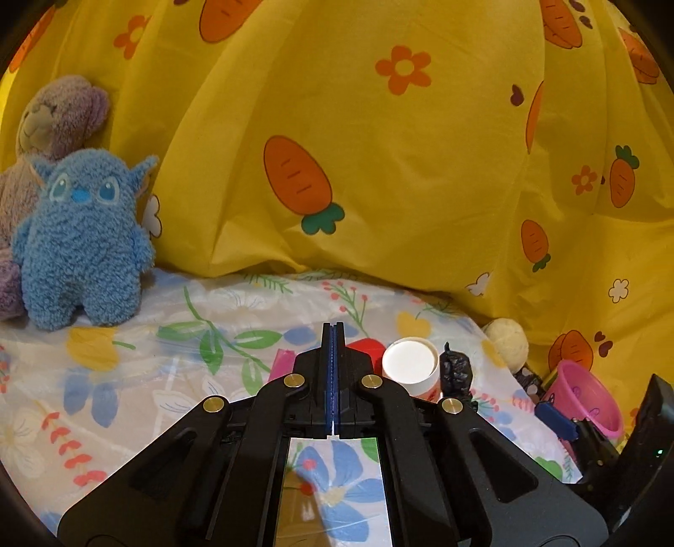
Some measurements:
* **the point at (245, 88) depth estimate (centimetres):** 18.3
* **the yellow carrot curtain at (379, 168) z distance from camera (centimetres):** 33.5
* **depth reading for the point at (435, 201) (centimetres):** 33.0
